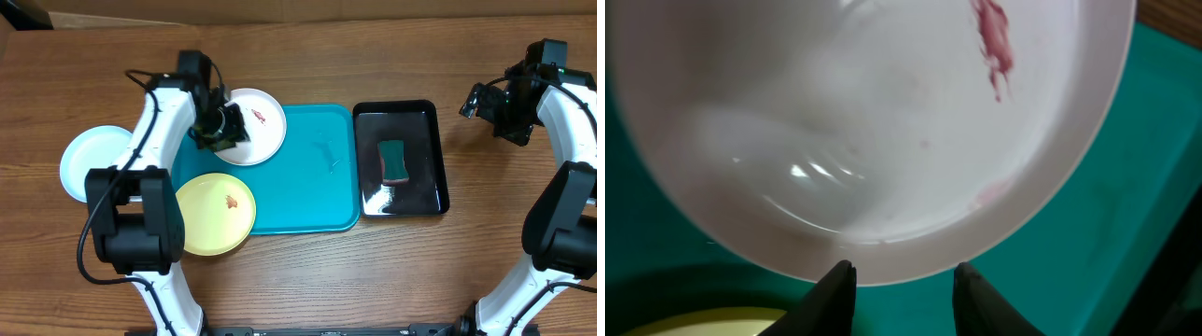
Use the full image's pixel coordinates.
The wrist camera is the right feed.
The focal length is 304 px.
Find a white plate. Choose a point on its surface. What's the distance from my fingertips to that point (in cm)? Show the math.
Where the fingertips would meet: pixel (901, 276), depth ≈ 9.5 cm
White plate: pixel (885, 140), depth ≈ 13.9 cm
Forward = object depth − fingertip depth = 13.9 − 9.5 = 4.4 cm
Right of the fingertips ≈ -0.8 cm
Down from the fingertips ≈ -4.7 cm
Distance = √(forward² + right² + down²) = √(4.4² + (-0.8)² + (-4.7)²) = 6.5 cm
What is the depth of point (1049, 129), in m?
0.168
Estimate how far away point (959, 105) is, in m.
0.145
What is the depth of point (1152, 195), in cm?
23.7
